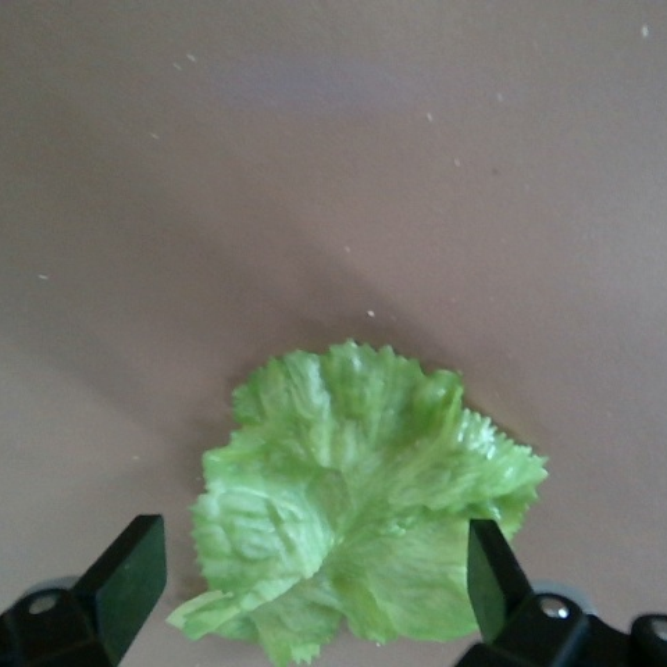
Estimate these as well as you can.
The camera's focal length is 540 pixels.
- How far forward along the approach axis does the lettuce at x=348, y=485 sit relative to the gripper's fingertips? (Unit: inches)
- About 1.1 inches, forward only.
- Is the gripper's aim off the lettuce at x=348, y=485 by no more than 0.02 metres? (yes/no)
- Yes
